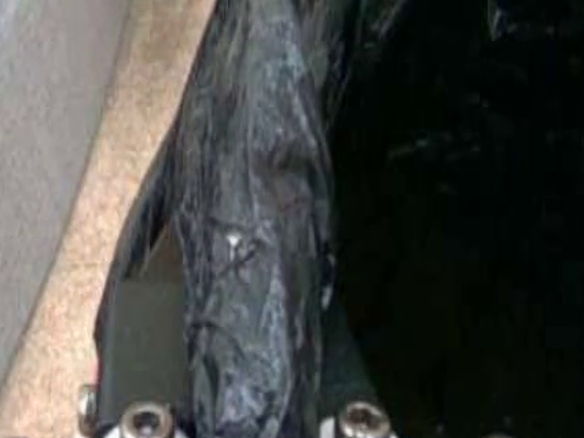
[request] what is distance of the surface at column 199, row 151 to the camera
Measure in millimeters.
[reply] 111 mm
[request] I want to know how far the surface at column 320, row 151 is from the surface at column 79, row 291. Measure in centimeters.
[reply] 51.8 cm
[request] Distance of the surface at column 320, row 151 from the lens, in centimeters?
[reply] 10.8 cm
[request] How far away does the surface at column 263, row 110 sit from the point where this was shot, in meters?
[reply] 0.107 m
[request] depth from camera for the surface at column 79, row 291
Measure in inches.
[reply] 23.0 in
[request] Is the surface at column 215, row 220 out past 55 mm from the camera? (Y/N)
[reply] Y
